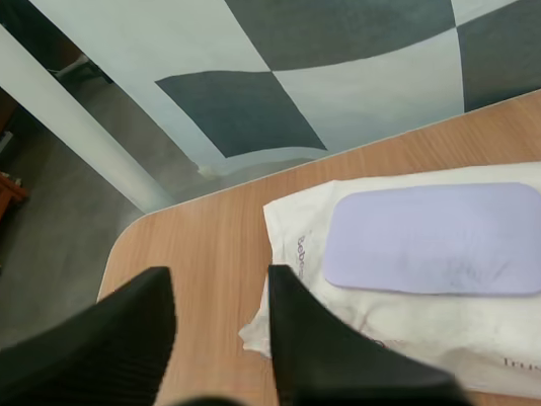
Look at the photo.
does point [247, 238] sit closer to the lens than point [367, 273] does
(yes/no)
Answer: no
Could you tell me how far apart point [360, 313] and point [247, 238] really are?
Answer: roughly 0.174 m
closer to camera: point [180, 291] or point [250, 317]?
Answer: point [250, 317]
